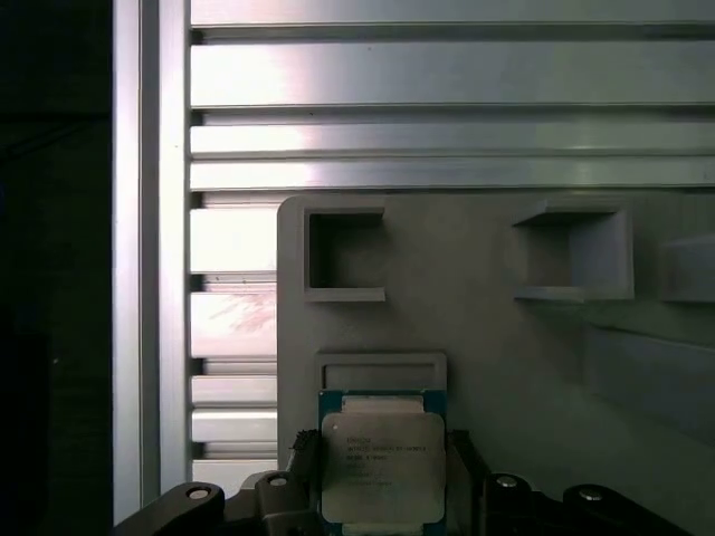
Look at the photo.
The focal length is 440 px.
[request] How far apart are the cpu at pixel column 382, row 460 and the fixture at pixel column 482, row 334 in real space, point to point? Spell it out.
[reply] Three inches
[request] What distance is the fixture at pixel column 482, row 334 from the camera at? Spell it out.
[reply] Eight inches
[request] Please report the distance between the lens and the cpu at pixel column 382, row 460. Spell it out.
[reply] Six inches
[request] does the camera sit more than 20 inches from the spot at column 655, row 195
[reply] No
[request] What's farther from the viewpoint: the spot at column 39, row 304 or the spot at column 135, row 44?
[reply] The spot at column 39, row 304
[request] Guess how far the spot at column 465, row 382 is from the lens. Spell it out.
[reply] Eight inches
